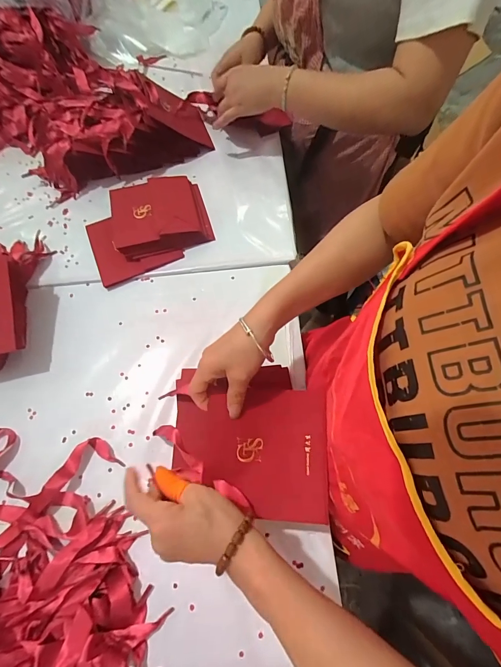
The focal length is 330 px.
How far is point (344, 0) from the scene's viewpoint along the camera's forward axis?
470 millimetres

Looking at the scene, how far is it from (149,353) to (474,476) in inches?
17.21

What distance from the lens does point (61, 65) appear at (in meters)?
0.706

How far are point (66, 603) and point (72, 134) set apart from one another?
2.230 ft

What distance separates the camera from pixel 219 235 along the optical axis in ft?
1.883

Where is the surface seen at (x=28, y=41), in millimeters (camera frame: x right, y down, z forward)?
(-456, -601, 683)

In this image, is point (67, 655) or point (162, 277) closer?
point (67, 655)

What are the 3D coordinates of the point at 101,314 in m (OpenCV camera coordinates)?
(-0.240, -0.030, 0.534)

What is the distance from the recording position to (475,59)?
51.1 centimetres

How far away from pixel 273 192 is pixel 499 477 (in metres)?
0.593

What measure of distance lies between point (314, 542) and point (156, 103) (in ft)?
2.361

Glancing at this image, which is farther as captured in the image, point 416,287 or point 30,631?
point 30,631

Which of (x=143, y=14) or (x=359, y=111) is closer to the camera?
(x=359, y=111)

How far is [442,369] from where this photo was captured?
6.35 inches

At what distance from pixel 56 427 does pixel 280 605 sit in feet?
1.224

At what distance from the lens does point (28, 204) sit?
0.636 metres

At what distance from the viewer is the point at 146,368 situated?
49.0 cm

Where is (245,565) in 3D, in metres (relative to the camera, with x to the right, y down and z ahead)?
(-0.004, 0.192, 0.275)

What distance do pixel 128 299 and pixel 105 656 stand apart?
43.5 centimetres

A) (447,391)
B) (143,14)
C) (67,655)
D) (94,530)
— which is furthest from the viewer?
(143,14)

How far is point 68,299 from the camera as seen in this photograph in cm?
54.9

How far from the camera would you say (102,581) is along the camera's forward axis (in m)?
0.381

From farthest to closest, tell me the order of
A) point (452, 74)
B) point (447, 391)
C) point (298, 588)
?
point (452, 74)
point (298, 588)
point (447, 391)
